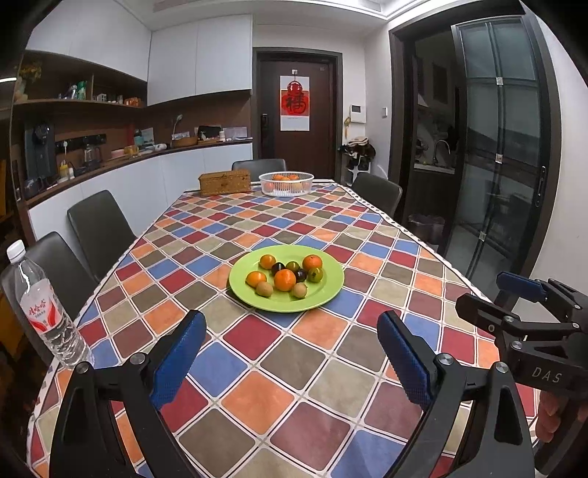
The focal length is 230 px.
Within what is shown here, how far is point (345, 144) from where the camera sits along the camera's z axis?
2276 millimetres

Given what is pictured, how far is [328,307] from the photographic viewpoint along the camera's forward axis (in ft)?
1.235

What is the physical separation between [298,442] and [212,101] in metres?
2.508

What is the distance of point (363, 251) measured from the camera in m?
0.551

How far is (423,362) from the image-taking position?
69 millimetres

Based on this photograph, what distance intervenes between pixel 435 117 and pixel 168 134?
10.497 feet

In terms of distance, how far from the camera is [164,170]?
1.820 m

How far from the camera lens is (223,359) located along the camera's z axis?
0.917ft

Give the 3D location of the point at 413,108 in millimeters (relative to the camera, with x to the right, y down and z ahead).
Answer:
(1116, -1298, 1553)

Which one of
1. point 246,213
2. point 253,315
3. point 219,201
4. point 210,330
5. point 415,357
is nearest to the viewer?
point 415,357

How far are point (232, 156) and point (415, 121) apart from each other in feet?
5.759

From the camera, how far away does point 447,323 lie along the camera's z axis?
0.319m

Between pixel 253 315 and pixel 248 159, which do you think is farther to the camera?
pixel 248 159

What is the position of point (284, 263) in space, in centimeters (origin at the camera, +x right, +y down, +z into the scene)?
(-1.6, 2.9, 49.4)

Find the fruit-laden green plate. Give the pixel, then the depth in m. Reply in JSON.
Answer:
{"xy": [331, 291], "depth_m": 0.389}

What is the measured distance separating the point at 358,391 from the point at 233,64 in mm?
2298

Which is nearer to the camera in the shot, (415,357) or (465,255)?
(415,357)

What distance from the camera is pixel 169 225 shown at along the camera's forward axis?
2.375ft
